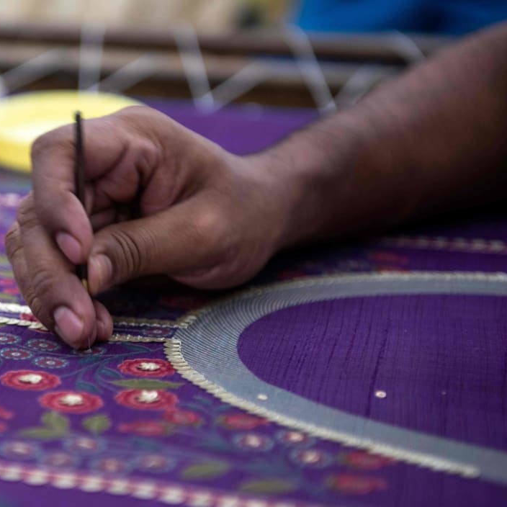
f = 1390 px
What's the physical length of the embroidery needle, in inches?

3.6 inches

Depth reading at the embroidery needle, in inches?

21.1 inches

